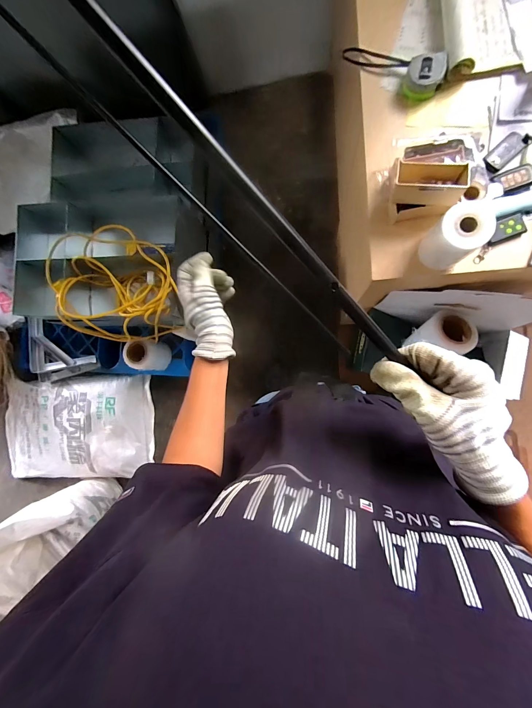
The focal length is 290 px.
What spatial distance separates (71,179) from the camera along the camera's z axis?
42.87 inches

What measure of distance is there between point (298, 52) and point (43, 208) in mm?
1190

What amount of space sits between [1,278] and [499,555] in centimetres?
167.3

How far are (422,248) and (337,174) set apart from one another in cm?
86.0

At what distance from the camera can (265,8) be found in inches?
42.97

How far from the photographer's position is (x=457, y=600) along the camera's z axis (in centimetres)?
15.2

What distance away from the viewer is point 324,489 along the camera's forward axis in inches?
8.01

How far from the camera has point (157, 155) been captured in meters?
1.04

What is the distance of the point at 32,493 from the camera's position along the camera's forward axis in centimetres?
136.8

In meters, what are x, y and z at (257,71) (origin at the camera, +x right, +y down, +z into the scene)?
(-0.039, -1.229, 1.240)

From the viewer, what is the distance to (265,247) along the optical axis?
1188 mm

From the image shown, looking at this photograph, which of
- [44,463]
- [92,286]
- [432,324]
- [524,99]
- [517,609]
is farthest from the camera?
[44,463]

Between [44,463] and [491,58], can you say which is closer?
[491,58]

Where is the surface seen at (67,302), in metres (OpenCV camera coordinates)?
(-0.631, -0.165, 0.908)

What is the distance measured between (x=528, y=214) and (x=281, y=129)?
1.11 meters

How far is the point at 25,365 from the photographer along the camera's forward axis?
4.211ft

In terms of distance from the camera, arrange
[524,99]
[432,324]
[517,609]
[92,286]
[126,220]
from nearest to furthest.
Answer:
[517,609]
[524,99]
[432,324]
[92,286]
[126,220]

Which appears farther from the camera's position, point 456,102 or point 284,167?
point 284,167

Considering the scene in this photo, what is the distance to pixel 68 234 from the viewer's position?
90.7cm

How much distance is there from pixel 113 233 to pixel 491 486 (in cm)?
119.0

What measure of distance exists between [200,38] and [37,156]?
0.80 m

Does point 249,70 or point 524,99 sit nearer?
point 524,99

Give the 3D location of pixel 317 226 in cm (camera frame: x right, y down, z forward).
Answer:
(22.6, -56.5, 126.4)
